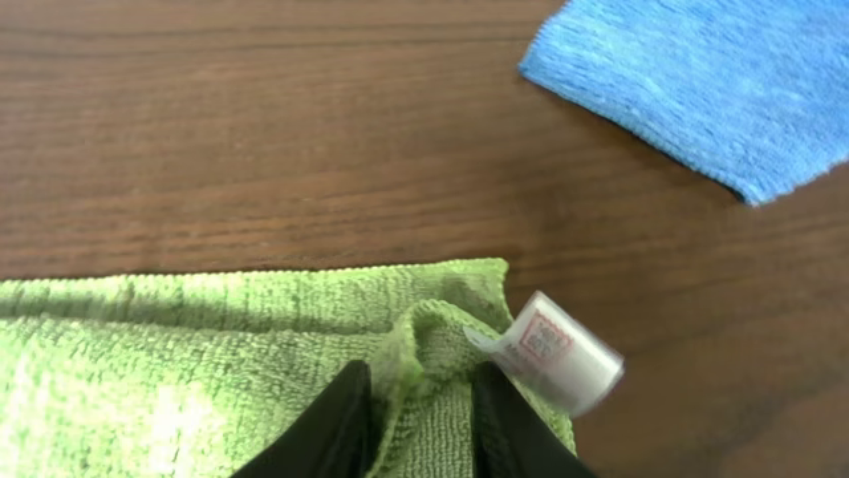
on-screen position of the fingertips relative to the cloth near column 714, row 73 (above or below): below
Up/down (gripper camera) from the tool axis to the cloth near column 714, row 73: up
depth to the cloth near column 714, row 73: 17 cm
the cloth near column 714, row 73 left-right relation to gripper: right
